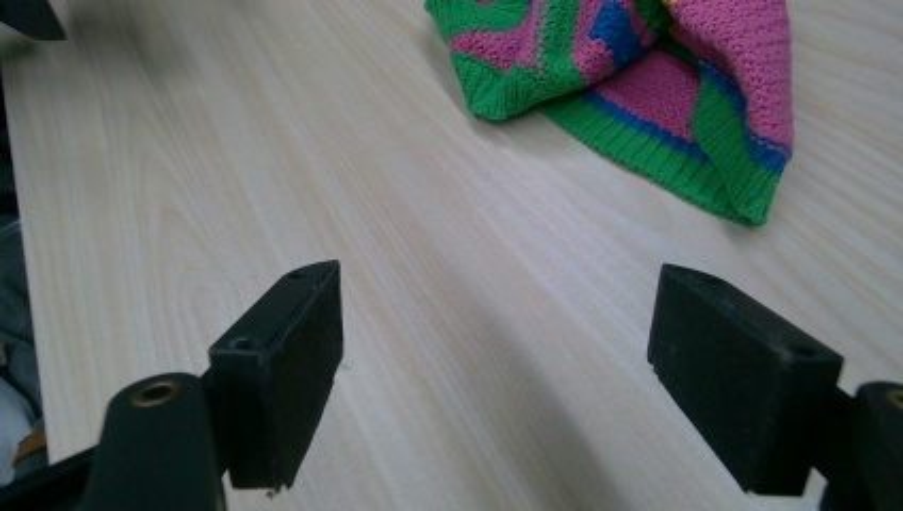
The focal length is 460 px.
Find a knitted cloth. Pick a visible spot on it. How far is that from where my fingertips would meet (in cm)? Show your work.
Where the fingertips would meet: pixel (487, 291), depth: about 11.2 cm
Knitted cloth: pixel (657, 75), depth: about 19.7 cm
Forward = object depth - fingertip depth = 19.7 - 11.2 = 8.5 cm
Right of the fingertips: about 8.0 cm
Down from the fingertips: about -8.6 cm
Straight-line distance = sqrt(forward^2 + right^2 + down^2) = sqrt(8.5^2 + 8.0^2 + (-8.6)^2) = 14.5 cm
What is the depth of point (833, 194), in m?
0.163
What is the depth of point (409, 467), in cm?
14.8
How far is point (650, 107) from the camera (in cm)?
19.2
